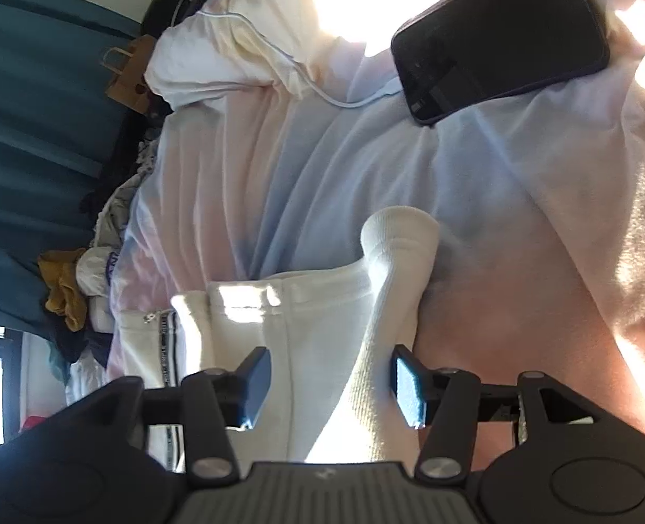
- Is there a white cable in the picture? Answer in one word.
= Yes
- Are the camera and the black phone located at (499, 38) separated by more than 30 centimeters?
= no
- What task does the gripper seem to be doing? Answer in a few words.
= Handling or folding white clothing
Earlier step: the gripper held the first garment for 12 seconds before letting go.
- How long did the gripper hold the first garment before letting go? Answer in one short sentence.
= It held the first garment for 12 seconds.
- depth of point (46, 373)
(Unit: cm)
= 127.2
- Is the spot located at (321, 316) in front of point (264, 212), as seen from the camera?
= yes
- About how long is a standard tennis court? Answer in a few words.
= About 24 metres (78 feet)
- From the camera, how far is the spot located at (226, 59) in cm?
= 41.7
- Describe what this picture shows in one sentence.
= A black two-jawed gripper is over a piece of white fabric on pale, rumpled bedding, with a black phone and a white cable nearby and blue-green curtains in the background.
